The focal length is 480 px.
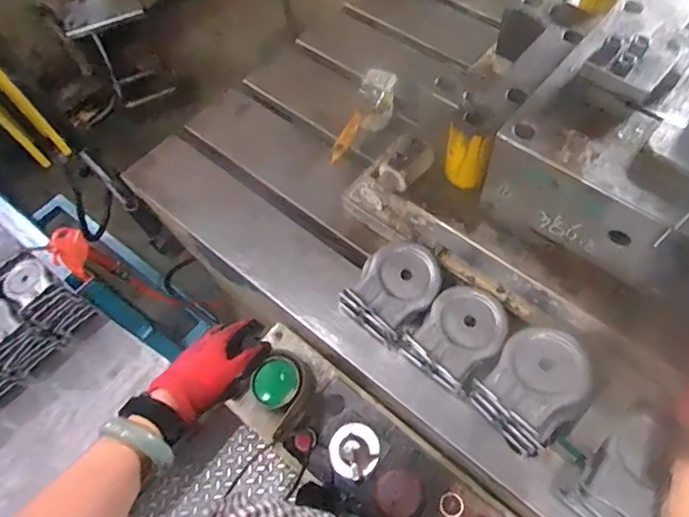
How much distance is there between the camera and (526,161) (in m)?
0.48

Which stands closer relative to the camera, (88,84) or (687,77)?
(687,77)

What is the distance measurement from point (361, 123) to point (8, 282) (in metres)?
0.82

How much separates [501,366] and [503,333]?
5.7 centimetres

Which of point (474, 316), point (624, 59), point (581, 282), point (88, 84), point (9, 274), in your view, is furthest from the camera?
point (88, 84)

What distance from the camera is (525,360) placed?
1.806ft

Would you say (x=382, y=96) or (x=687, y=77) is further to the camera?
(x=382, y=96)

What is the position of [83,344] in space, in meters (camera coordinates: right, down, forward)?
(-0.586, 0.193, 1.141)

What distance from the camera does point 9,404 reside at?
1.08 metres

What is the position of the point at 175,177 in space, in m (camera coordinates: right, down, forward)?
(-0.281, -0.136, 0.838)

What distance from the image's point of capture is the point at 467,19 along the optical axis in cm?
101.0

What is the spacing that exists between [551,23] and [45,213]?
4.266 ft

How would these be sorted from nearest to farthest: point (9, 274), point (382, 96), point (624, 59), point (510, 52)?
point (624, 59)
point (510, 52)
point (382, 96)
point (9, 274)

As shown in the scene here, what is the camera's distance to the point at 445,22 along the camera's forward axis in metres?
1.03

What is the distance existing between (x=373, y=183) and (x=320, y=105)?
54.6 cm

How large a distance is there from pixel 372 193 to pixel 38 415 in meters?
0.92

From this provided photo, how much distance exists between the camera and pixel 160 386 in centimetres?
50.4

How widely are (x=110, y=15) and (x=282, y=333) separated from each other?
182.6cm

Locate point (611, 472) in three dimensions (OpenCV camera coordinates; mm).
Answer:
(289, 231, 503)

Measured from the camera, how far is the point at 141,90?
2.30 metres

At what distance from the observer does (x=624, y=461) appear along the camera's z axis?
0.50 m

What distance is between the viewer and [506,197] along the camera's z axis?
21.26 inches

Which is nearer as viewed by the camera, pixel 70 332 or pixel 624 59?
pixel 624 59
